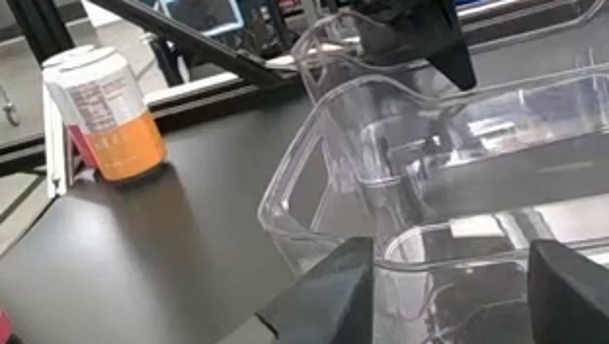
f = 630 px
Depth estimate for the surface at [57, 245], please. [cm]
57.4
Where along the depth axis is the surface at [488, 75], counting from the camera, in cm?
40.0
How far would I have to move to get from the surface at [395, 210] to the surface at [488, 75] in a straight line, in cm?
11.0
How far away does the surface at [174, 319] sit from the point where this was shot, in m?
0.414
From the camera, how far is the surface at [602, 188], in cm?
38.6
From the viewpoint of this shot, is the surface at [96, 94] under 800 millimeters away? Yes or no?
Yes
